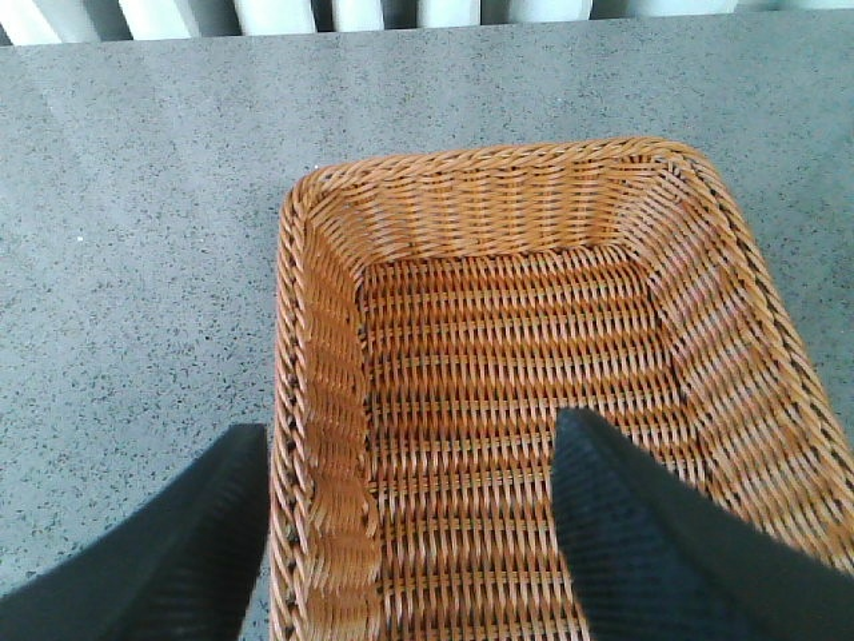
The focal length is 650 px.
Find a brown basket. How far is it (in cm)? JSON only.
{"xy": [494, 160], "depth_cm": 37.5}
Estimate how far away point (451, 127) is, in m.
0.486
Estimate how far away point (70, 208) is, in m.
0.441
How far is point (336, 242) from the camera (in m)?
0.383
